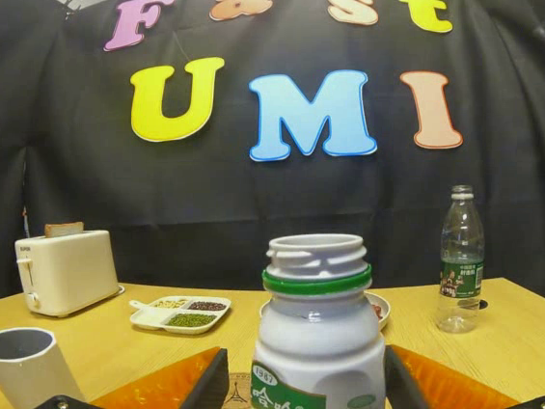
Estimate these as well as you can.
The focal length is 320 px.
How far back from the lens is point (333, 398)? roughly 9.1 centimeters
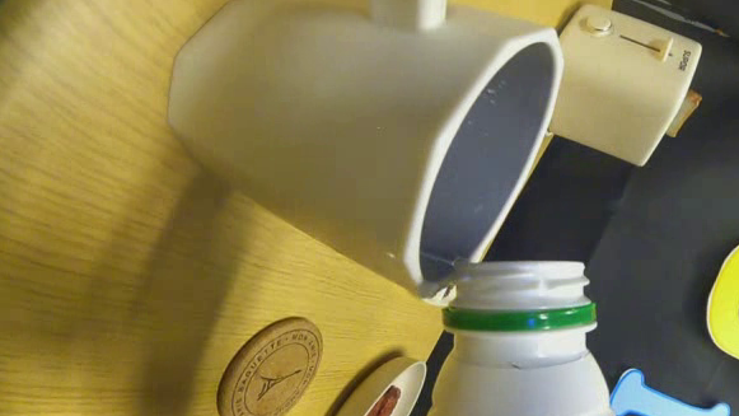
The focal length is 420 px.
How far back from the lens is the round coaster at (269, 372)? roughly 22.5 centimeters
